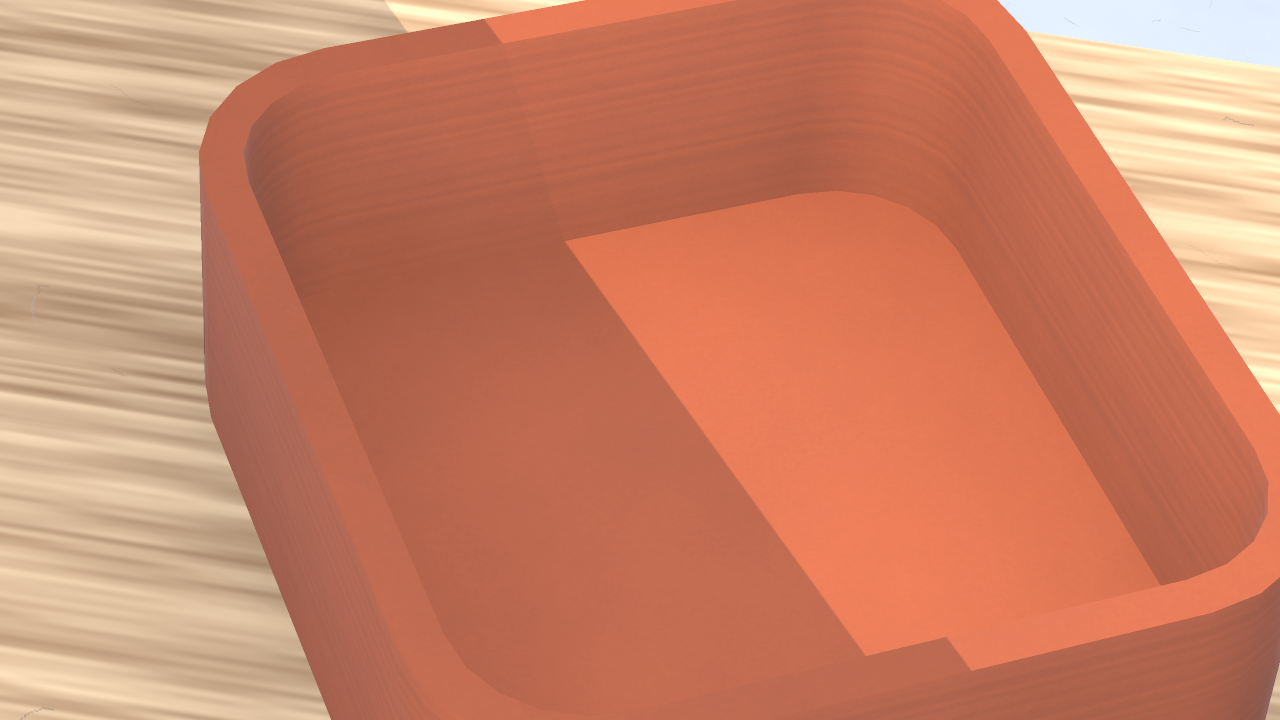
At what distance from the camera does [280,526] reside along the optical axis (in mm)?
551

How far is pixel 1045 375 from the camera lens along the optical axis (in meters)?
0.592

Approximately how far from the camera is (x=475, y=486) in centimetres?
57.3

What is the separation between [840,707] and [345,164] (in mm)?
136

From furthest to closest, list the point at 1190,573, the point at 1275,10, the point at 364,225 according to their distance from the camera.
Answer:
1. the point at 1275,10
2. the point at 364,225
3. the point at 1190,573

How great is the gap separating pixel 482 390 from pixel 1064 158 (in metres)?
0.093

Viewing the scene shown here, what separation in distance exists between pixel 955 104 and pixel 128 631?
150 mm

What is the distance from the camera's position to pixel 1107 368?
22.42 inches

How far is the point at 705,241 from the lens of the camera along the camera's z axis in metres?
0.614

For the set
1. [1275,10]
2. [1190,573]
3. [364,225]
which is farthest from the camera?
[1275,10]

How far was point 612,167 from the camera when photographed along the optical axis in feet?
1.985

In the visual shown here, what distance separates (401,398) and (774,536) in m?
0.060

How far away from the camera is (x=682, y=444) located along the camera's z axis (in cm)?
58.2

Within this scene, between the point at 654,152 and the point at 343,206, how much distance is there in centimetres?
5.0

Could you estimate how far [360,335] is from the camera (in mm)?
595

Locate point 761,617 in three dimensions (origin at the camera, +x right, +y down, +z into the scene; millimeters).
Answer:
(17, 36, 558)

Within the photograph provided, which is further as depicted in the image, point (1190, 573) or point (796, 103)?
point (796, 103)

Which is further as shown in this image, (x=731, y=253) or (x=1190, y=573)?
(x=731, y=253)

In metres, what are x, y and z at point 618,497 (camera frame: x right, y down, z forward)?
(-0.003, 0.020, 0.573)

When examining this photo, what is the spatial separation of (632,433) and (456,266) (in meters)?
0.044

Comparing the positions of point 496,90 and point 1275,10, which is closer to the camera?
point 496,90

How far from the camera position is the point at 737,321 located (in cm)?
60.2

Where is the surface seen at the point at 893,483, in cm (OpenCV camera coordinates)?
(3.7, 1.8, 57.9)
